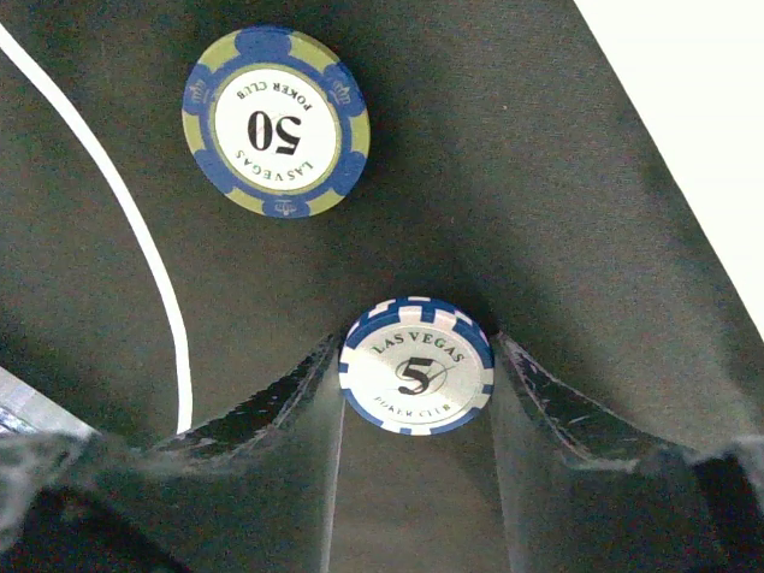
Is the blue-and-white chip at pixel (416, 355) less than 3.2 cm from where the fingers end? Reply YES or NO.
YES
